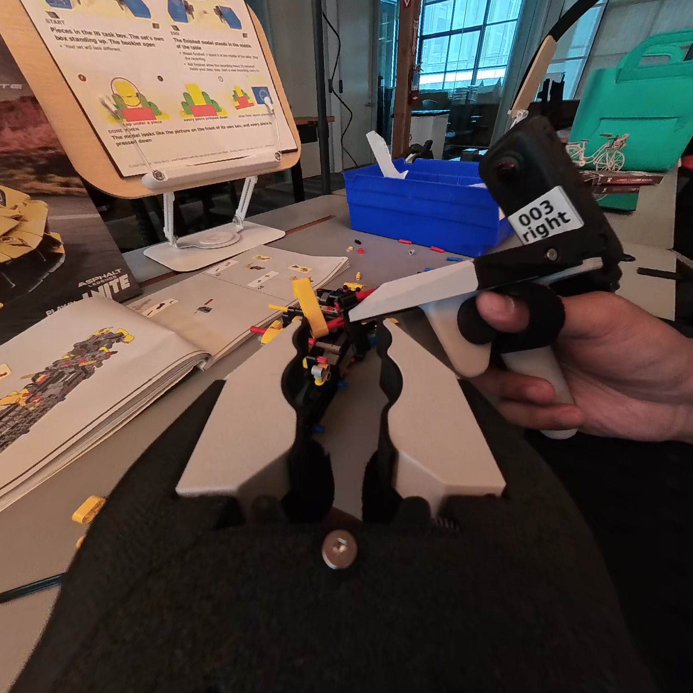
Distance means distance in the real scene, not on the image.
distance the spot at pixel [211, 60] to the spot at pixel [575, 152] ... 1089 mm
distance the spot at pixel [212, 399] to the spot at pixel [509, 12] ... 7831 mm
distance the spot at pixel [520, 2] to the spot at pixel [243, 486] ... 7899 mm
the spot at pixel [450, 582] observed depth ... 46 mm
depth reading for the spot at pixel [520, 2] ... 4763 mm
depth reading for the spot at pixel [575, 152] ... 937 mm
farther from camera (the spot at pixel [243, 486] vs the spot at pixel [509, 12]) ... the spot at pixel [509, 12]
